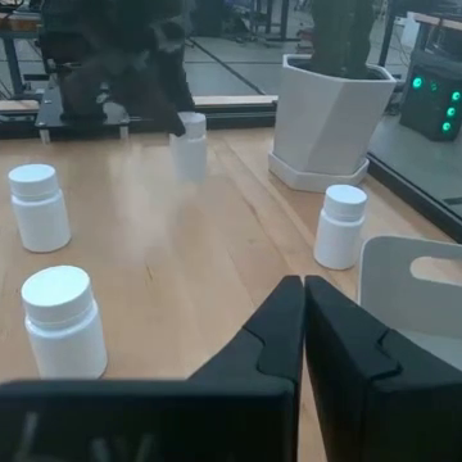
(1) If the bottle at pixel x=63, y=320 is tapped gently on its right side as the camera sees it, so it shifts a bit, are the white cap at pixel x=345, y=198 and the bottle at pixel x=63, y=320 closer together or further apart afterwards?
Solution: further apart
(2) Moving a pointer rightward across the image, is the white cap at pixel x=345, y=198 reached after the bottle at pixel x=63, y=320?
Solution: yes
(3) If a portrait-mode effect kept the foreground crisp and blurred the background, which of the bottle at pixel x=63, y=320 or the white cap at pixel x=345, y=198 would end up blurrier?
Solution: the white cap
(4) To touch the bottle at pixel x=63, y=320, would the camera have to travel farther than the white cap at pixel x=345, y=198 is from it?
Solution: no
